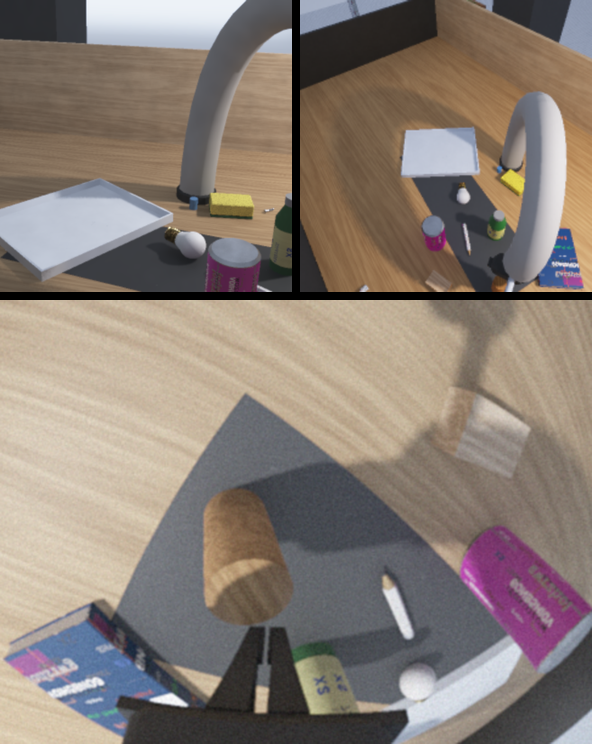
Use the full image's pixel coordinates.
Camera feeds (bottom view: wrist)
### Along the direction of approach, how far does the block lie ahead of the tips in inches? Roughly is fine. Format: JSON
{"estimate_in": 3}

### Along the direction of approach, how far does the pencil lie ahead of the tips in inches? Roughly is fine. Format: JSON
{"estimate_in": 3}

### Along the direction of approach, how far does the bulb lie ahead of the tips in inches? Roughly is fine. Format: JSON
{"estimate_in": 3}

### Should you shift left or right to be lined up with the pencil? Format: JSON
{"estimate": "right"}

### Is the TCP nearer the book or the can at column 526, row 596? Format: JSON
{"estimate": "book"}

### Give the horizontal offset in the image from the fingertips to the bulb. Measure in inches. Roughly is fine. Format: JSON Count left as positive.
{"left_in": -6}

### Please report the left/right offset of the block from the gripper. Measure in inches. Roughly is fine. Format: JSON Use signs: + is left.
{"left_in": -5}

